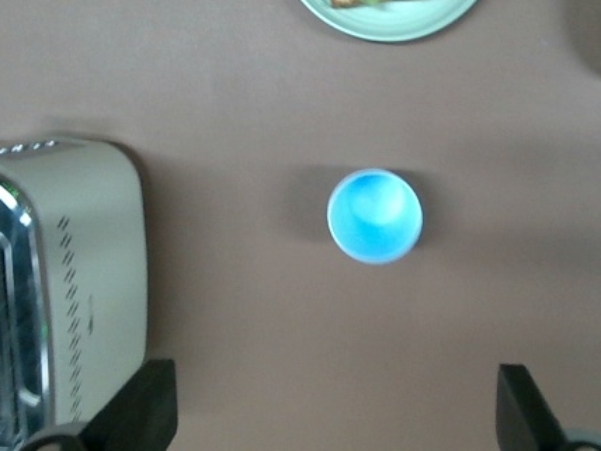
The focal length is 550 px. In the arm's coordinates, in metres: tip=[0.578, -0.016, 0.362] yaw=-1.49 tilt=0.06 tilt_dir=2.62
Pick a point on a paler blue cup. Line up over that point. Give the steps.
Paler blue cup: pixel (375, 217)
Where the gripper would land: (374, 201)
Error right in the picture ≈ 0.002 m
Error up in the picture ≈ -0.015 m
Picture right, in the arm's axes = (cos(yaw), sin(yaw)) = (cos(-1.49), sin(-1.49)) = (0.081, -0.997)
Picture up, in the arm's axes = (-sin(yaw), cos(yaw)) = (0.997, 0.081)
Move = error right * picture right + error up * picture up = 0.002 * (0.081, -0.997) + (-0.015) * (0.997, 0.081) = (-0.015, -0.003) m
Goal = tip + move = (0.578, -0.016) + (-0.015, -0.003) = (0.563, -0.019) m
Length of the move = sqrt((-0.015)^2 + (-0.003)^2) = 0.015 m
Lined up before moving (within 0.02 m)? 0.015 < 0.02, so yes
